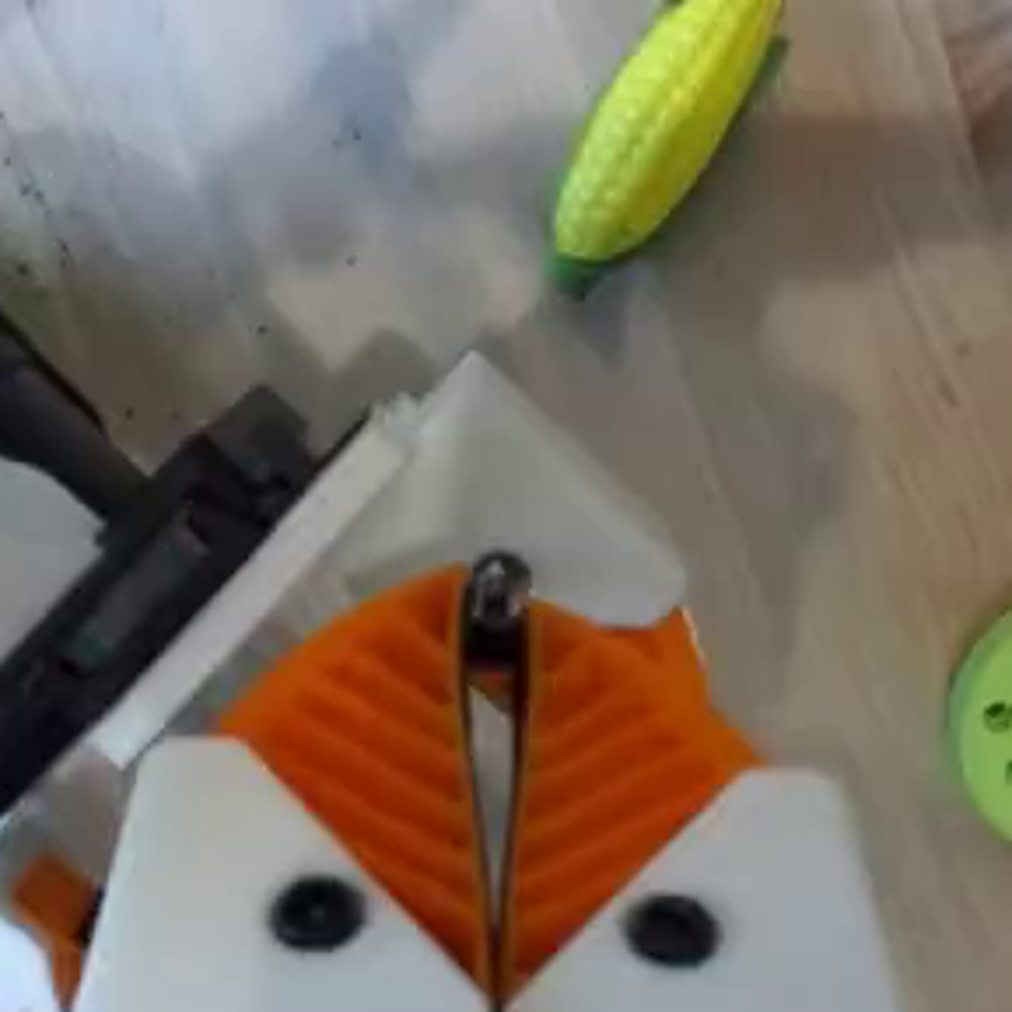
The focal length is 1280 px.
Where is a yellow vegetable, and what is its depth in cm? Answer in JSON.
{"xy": [667, 127], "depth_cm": 32.2}
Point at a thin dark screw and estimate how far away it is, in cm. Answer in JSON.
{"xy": [491, 604], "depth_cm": 18.4}
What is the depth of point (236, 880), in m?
0.141
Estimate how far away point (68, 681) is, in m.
0.206
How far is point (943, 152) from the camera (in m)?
0.348
